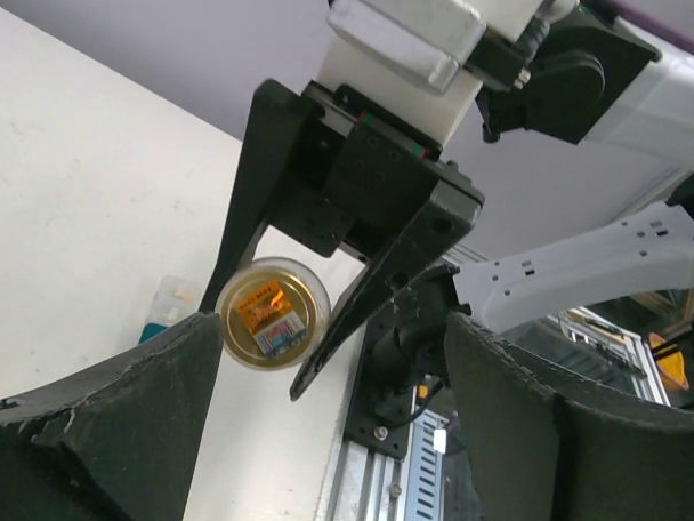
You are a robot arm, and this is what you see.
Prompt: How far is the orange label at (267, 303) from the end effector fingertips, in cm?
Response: 3.0 cm

